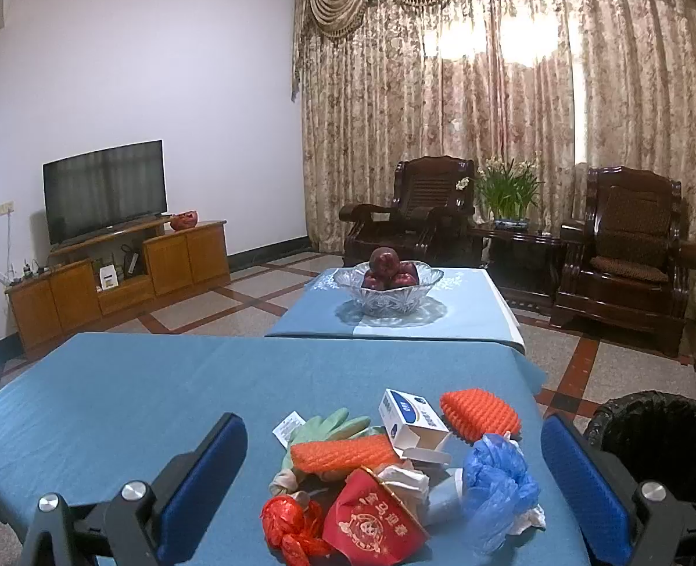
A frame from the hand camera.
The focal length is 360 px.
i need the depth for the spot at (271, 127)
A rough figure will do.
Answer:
Approx. 3.8 m
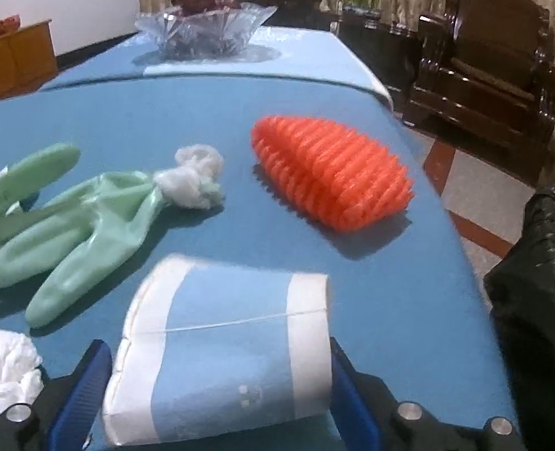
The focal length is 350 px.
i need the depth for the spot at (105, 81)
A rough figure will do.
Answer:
Approx. 0.5 m
